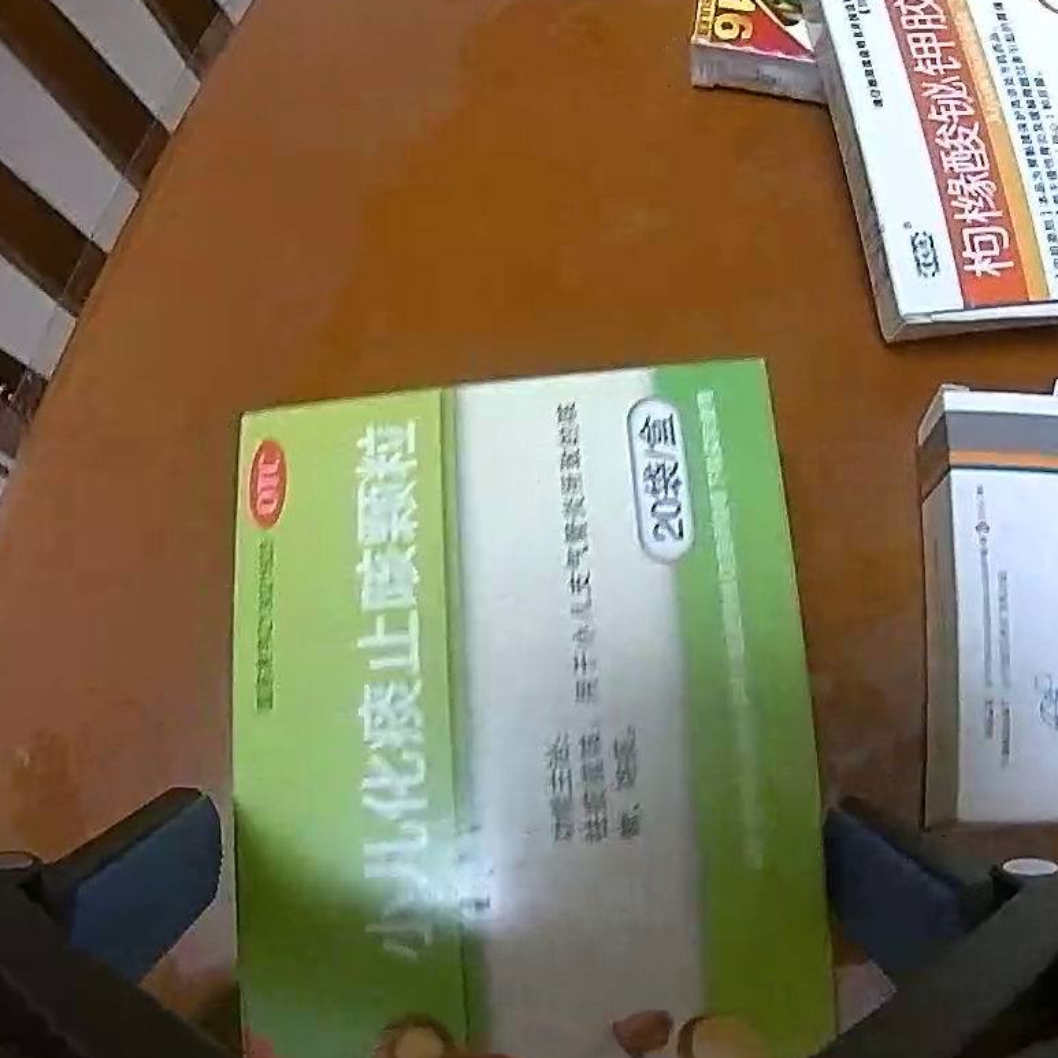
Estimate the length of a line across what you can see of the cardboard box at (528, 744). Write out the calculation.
Physical span ≈ 8.5 cm
Edge pixels: (233, 764), (812, 725)
Apparent span = √((812 - 233)² + (764 - 725)²) = 580 px
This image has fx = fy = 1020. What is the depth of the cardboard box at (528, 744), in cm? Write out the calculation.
Distance from the camera = focal length × physical span / apparent span = 1020 × 8.5 / 580 = 14.9 cm
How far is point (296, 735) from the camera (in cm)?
14.8
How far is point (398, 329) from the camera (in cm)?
22.8
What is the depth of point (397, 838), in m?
0.141
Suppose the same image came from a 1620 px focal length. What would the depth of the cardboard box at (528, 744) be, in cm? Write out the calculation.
Distance from the camera = focal length × physical span / apparent span = 1620 × 8.5 / 580 = 23.7 cm
